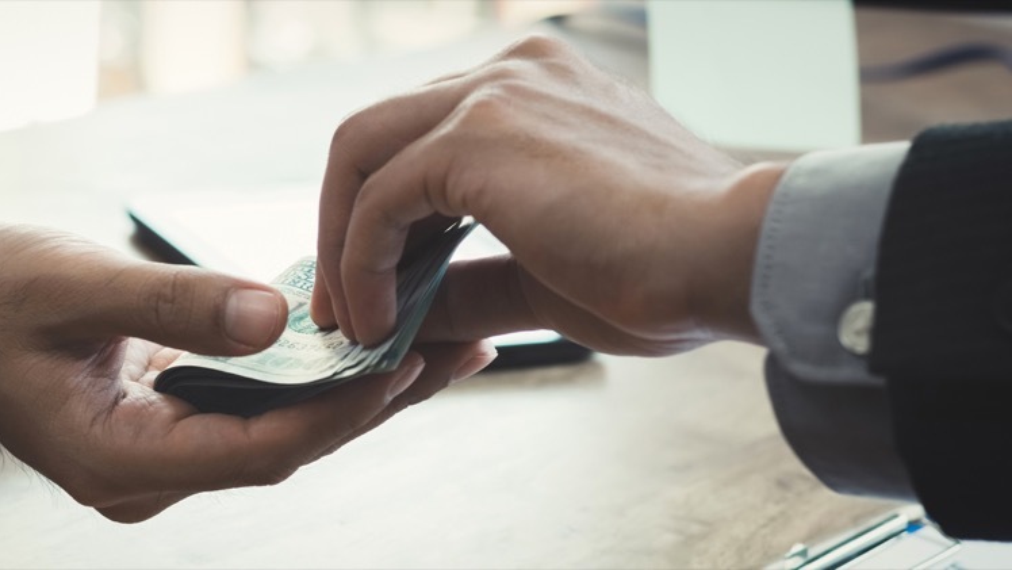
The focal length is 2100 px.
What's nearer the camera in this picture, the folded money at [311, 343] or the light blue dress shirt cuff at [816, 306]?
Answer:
light blue dress shirt cuff
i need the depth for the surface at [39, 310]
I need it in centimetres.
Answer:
56.3
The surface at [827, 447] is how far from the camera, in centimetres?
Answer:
52.9
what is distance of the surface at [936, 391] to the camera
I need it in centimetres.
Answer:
49.1
